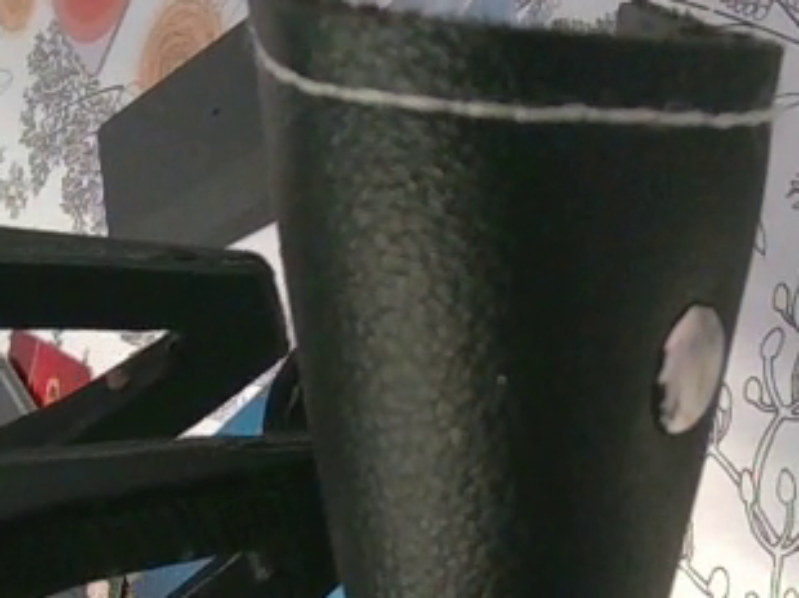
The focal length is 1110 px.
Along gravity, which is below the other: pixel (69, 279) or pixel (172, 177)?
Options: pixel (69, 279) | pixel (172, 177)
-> pixel (172, 177)
